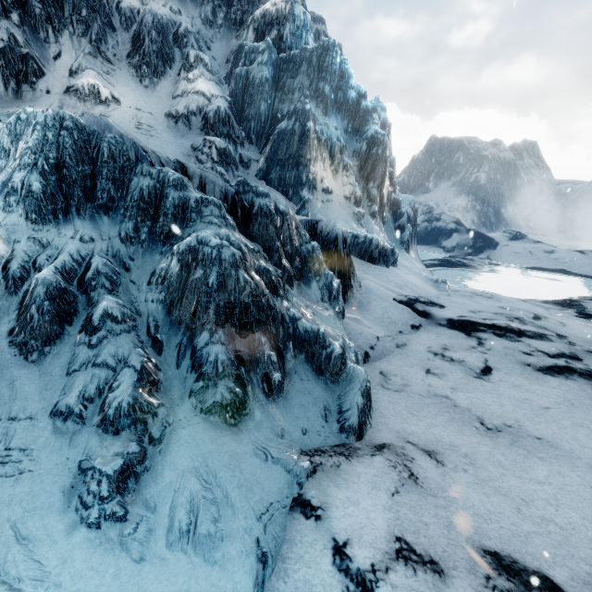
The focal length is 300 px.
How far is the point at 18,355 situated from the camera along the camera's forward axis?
372cm

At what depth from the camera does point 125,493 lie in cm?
314

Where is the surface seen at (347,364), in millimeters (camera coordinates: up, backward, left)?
(-1388, -5961, -1034)

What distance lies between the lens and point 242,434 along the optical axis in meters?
4.30

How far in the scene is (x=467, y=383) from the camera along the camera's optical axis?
723 cm

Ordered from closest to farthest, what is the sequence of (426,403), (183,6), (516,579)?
(516,579) < (426,403) < (183,6)

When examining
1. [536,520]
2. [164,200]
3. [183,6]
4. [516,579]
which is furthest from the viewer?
[183,6]

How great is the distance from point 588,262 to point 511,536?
47067mm

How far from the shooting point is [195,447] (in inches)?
149

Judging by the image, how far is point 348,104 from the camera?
66.0ft

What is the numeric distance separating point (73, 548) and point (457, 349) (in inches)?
366

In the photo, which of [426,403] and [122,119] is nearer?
[426,403]

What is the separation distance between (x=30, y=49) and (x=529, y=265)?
49.5m

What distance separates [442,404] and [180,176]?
23.9 ft

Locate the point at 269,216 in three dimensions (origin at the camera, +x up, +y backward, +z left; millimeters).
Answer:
(2012, -7531, 671)

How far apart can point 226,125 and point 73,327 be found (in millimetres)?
15991

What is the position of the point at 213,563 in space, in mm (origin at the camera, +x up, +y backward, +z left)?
(-2730, -3018, 844)

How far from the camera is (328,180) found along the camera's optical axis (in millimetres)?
18172

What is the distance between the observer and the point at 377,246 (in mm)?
15359

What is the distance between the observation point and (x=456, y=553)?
11.1 feet

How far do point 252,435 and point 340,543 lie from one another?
1.70 metres

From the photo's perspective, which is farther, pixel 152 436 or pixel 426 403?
pixel 426 403
